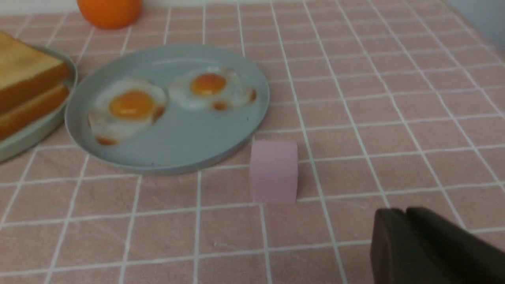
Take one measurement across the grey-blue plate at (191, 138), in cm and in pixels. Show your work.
Physical size ≈ 18.2 cm
Edge pixels: (66, 109), (266, 109)
Apparent size = 266 - 66 = 200 px
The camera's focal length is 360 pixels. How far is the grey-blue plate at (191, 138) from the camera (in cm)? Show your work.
Distance = focal length · physical size / apparent size = 360 · 18.2 / 200 = 32.8 cm
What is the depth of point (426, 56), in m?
0.412
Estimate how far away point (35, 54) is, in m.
0.349
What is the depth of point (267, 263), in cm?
23.9
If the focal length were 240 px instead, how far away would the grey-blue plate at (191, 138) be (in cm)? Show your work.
Distance = focal length · physical size / apparent size = 240 · 18.2 / 200 = 21.8 cm
